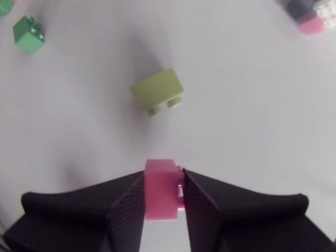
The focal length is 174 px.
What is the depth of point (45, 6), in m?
0.131
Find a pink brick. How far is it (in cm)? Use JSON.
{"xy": [161, 200], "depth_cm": 9.4}
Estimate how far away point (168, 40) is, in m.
0.140
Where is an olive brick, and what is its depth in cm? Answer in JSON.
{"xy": [158, 91], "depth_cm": 10.9}
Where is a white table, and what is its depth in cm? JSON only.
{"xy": [273, 114], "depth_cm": 14.6}
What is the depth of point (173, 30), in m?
0.140
